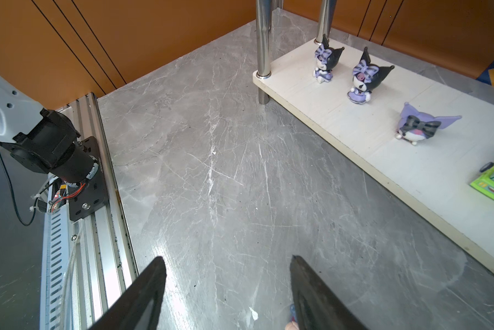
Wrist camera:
Does reaching the purple horned toy at 327,55 mean moving the hand left or right?
Right
From the hand camera, give the purple horned toy at 327,55's vertical offset from the gripper centerline.
3.8 inches up
How far ahead of the fingertips is the purple horned toy at 327,55, measured along the gripper's pointing direction?
11.0 inches
